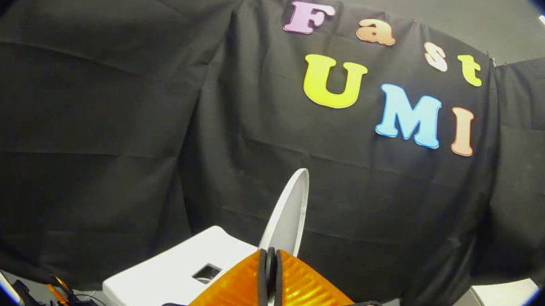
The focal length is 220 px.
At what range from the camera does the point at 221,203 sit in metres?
1.023

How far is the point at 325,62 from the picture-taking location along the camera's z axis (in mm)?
1064

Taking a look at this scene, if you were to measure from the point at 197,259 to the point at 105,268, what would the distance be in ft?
2.240

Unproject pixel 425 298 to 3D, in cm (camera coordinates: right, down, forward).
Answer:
(93.6, 100.7, 78.8)

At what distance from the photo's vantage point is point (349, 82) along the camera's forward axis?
1.031 meters

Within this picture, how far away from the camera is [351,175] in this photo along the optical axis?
954 mm

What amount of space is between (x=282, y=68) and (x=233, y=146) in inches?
20.62

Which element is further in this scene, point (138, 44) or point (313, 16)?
point (313, 16)

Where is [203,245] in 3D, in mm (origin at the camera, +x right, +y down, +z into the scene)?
(-145, 218, 406)

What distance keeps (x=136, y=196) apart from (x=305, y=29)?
4.367ft

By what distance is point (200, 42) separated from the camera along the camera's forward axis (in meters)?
0.938

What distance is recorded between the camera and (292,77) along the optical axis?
1060 mm

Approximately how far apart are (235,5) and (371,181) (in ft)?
4.623

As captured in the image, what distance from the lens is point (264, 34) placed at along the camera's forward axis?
1.089 meters

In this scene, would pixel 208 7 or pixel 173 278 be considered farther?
pixel 208 7

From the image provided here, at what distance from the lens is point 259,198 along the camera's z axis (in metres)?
1.012

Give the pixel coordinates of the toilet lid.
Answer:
[287, 213]

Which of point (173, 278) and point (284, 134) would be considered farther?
point (284, 134)
